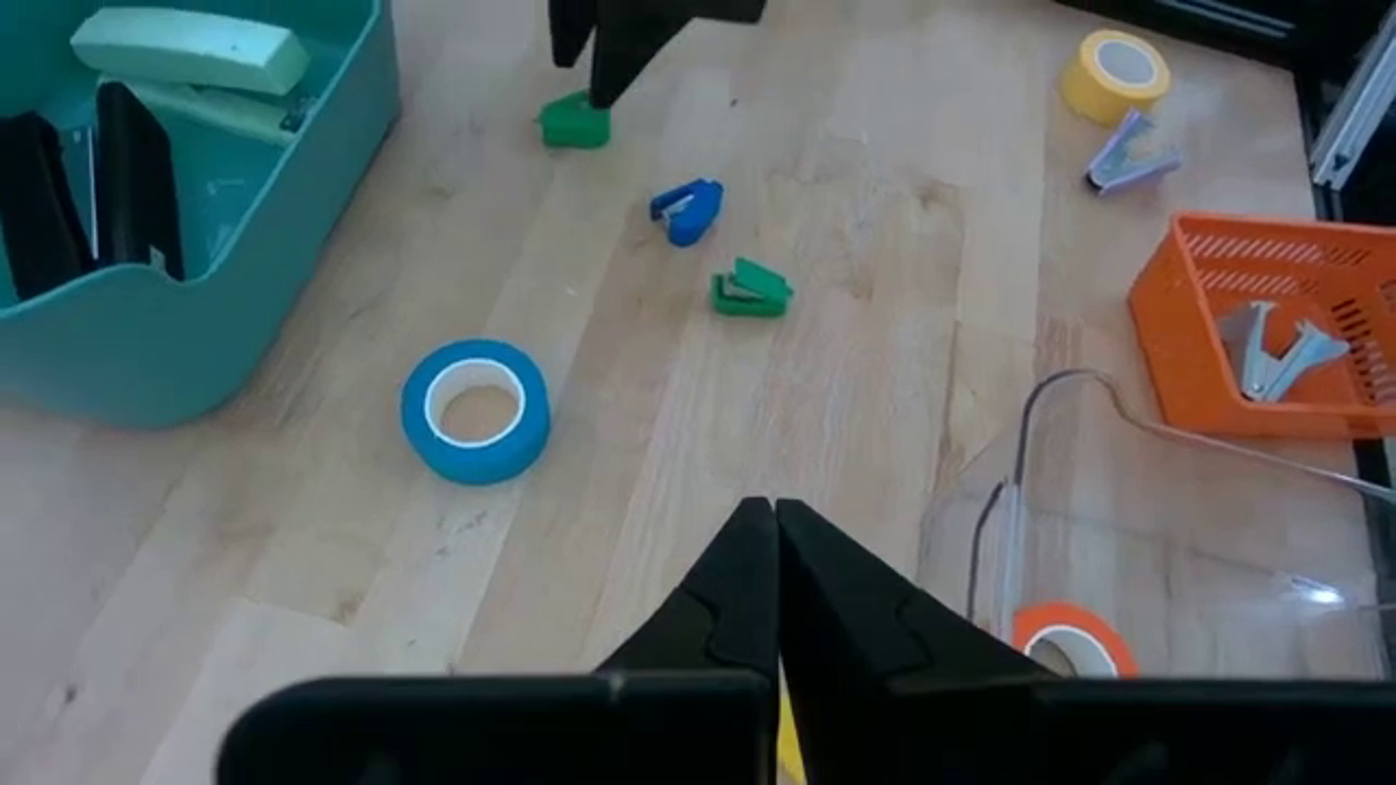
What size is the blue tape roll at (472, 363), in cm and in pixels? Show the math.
Actual size ≈ 6.2 cm
Edges: (402, 411), (548, 411)
Size in pixels = 548 - 402 = 146 px
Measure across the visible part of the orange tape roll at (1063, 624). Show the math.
Actual size ≈ 5.2 cm
Edges: (1015, 613), (1137, 666)
Size in pixels = sqrt((1137 - 1015)^2 + (666 - 613)^2) = 133 px
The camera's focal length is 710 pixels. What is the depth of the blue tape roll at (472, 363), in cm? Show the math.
Depth = focal length * actual size / size in pixels = 710 * 6.2 / 146 = 30.2 cm
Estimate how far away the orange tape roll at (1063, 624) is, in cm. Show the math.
Depth = focal length * actual size / size in pixels = 710 * 5.2 / 133 = 27.8 cm
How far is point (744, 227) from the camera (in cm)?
39.3
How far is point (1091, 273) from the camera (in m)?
0.413
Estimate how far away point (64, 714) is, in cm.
26.1
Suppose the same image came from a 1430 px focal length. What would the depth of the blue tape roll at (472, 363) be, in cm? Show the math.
Depth = focal length * actual size / size in pixels = 1430 * 6.2 / 146 = 60.7 cm
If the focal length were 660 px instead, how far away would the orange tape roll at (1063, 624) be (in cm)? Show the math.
Depth = focal length * actual size / size in pixels = 660 * 5.2 / 133 = 25.8 cm
